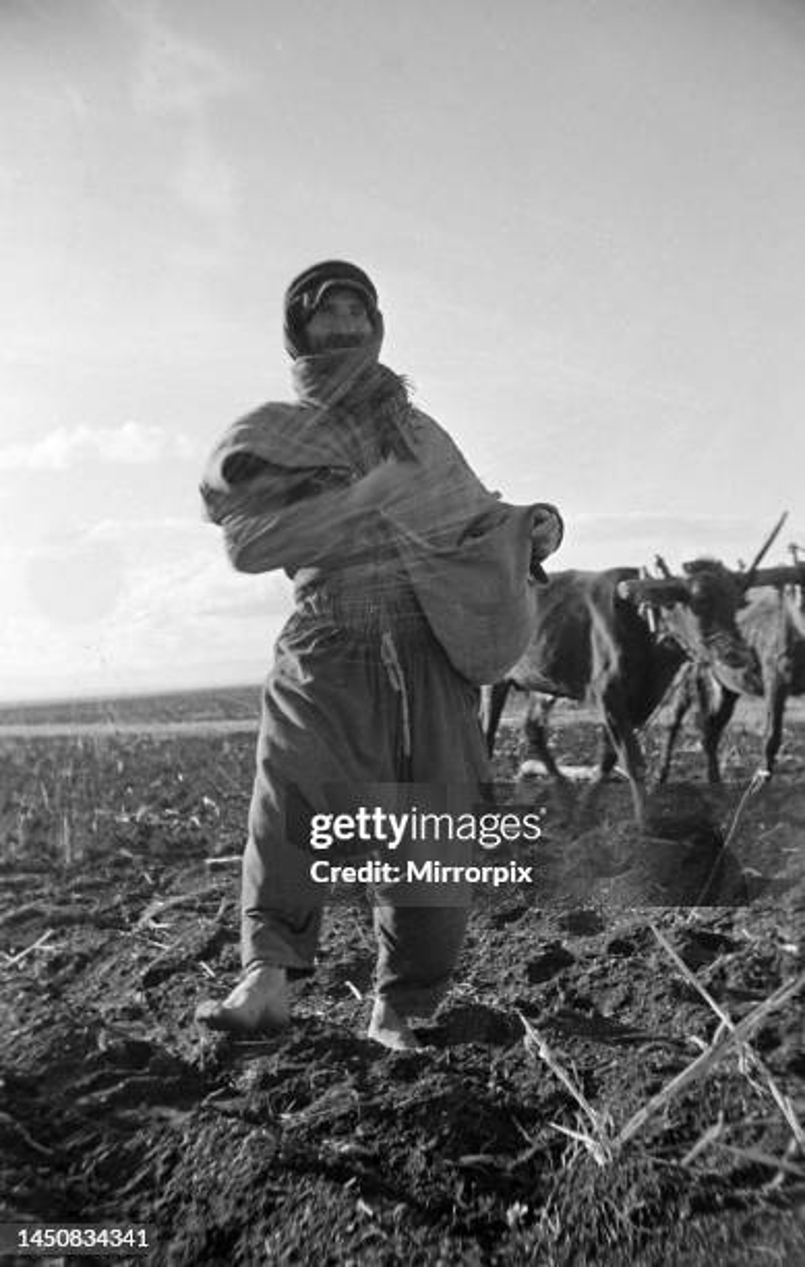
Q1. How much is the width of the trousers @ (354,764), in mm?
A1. Somewhere near 489 mm.

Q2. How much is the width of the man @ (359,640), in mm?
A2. Somewhere near 540 mm.

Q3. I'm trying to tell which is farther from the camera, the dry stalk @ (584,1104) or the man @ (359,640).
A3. I think the man.

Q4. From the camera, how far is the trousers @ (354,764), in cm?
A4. It's roughly 339.1 cm from the lens.

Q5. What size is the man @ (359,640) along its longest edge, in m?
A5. Around 1.648 m long.

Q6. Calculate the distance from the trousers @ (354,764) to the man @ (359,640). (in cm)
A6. It's about 27.4 cm.

